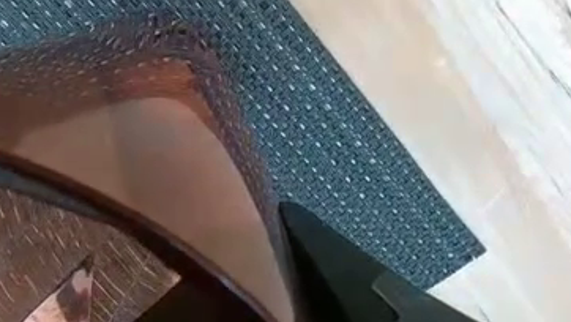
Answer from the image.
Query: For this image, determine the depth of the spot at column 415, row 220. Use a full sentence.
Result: From the viewpoint of this photo, the spot at column 415, row 220 is 23.6 cm away.
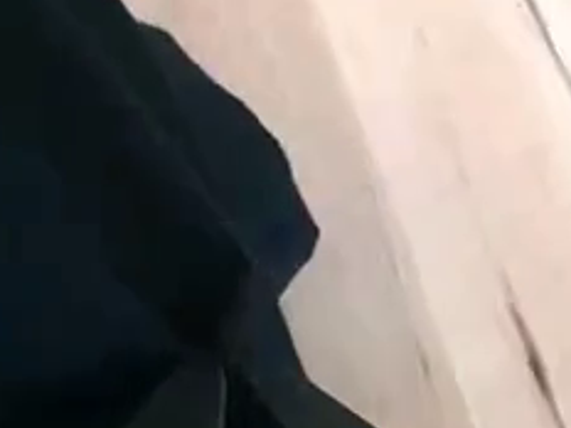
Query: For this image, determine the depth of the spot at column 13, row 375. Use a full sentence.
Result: From the viewpoint of this photo, the spot at column 13, row 375 is 12.6 cm away.
